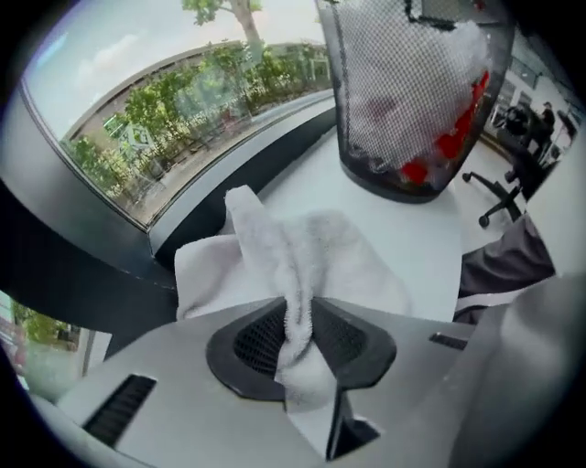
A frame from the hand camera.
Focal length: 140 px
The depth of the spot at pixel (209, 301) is 0.118 m.
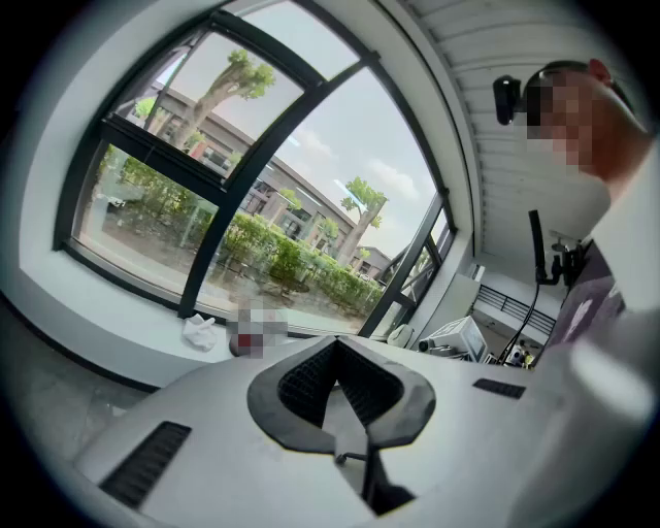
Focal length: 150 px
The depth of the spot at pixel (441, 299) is 1.868 m.
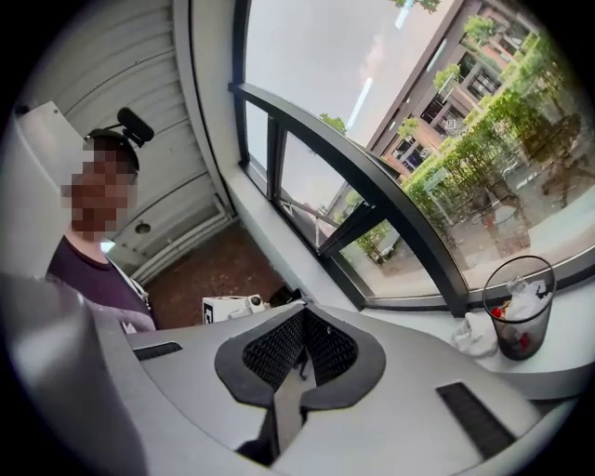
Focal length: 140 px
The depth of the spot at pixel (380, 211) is 0.492 m.
